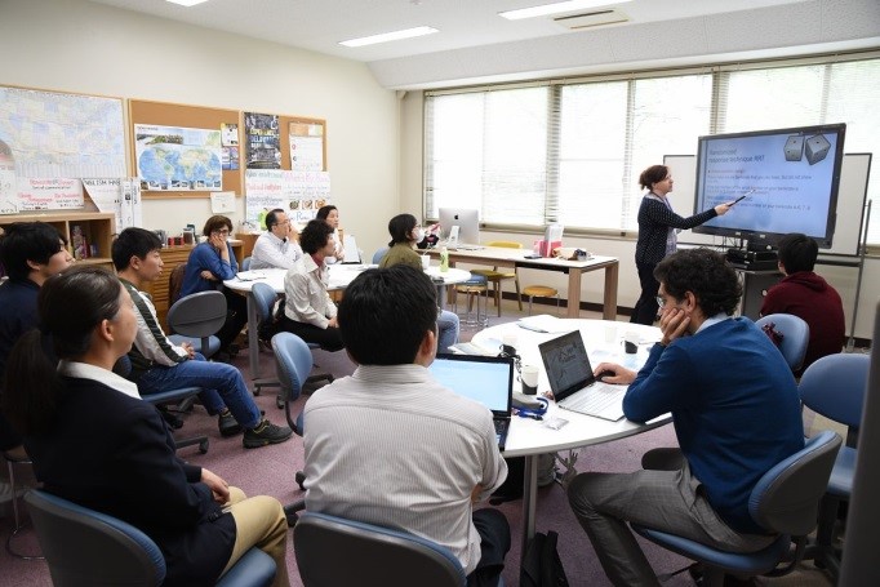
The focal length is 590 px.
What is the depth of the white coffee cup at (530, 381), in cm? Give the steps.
Endpoints: (529, 365), (529, 395)
Physical size ≈ 10.9 cm
Apparent size = 395 − 365 = 30 px
Depth = focal length × physical size ÷ apparent size = 590 × 10.9 ÷ 30 = 214.4 cm
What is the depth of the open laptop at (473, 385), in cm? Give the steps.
Endpoints: (434, 359), (506, 438)
Physical size ≈ 35.8 cm
Apparent size = √((506 − 434)² + (438 − 359)²) = 107 px
Depth = focal length × physical size ÷ apparent size = 590 × 35.8 ÷ 107 = 197.4 cm
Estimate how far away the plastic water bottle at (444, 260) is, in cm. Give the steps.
Endpoints: (444, 246), (444, 272)
Physical size ≈ 22.6 cm
Apparent size = 272 − 246 = 26 px
Depth = focal length × physical size ÷ apparent size = 590 × 22.6 ÷ 26 = 512.8 cm
